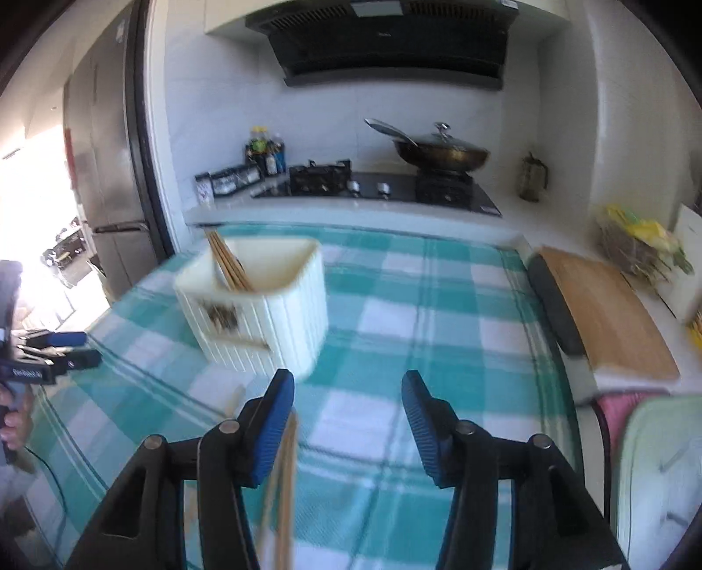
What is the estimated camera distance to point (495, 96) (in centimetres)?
71.9

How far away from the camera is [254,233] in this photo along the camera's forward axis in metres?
0.673

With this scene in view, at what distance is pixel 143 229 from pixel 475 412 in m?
1.182

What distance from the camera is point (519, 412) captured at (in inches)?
9.72

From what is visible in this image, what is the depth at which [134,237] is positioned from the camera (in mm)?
868

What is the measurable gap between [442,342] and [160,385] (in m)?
0.396

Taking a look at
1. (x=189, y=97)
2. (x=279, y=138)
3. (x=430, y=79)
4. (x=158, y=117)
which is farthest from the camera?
(x=279, y=138)

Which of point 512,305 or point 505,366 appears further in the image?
point 512,305

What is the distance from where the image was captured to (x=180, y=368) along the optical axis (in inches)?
12.69

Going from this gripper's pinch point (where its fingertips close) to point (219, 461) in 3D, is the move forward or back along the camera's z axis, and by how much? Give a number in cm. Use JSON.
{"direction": "back", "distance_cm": 7.2}

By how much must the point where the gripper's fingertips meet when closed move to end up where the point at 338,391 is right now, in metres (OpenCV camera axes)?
(-0.011, 0.065, 0.168)

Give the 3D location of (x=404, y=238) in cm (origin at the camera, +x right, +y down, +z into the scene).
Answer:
(13.4, -14.9, 60.3)

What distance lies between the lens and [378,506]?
7.47 inches

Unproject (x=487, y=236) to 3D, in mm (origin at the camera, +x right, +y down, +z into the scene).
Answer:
(331, -155, 559)

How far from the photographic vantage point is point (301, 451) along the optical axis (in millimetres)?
238

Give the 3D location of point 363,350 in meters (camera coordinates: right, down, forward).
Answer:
(0.022, 0.062, 0.347)

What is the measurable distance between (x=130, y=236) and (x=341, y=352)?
114.1cm

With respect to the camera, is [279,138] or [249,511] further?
[279,138]

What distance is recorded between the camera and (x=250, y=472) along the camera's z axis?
0.198ft

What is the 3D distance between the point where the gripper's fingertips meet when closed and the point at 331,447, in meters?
0.157

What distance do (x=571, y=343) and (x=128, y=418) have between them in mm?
589

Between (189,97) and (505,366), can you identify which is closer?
(505,366)

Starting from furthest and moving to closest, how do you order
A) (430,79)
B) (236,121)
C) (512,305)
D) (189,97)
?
(236,121) > (430,79) > (189,97) > (512,305)

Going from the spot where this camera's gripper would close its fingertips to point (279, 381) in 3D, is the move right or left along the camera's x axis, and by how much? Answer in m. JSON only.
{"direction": "left", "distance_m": 0.029}

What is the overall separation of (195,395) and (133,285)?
1.268 metres

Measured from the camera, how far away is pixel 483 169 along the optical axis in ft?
3.040

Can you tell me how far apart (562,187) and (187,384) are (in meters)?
1.083
